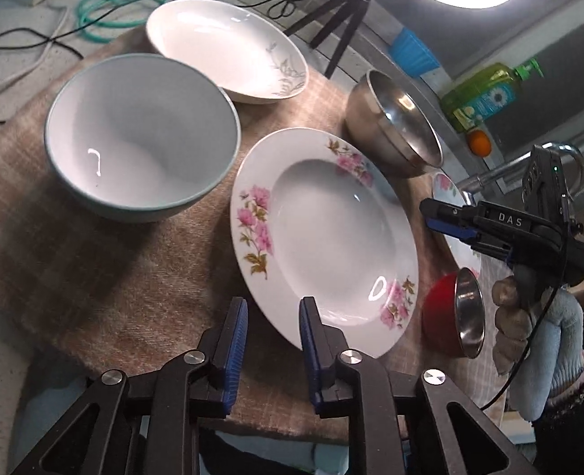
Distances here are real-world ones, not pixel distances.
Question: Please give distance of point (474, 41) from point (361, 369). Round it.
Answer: Looks like 73 centimeters.

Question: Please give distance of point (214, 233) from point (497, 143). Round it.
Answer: Looks like 88 centimeters.

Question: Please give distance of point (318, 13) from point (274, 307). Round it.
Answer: Looks like 42 centimeters.

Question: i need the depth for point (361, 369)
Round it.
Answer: Approximately 7 centimeters.

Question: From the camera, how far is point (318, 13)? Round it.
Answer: 32 centimeters, roughly.

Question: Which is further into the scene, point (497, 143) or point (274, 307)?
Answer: Point (497, 143) is deeper.

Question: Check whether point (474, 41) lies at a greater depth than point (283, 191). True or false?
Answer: True.

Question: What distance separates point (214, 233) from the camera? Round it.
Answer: That's 18 centimeters.

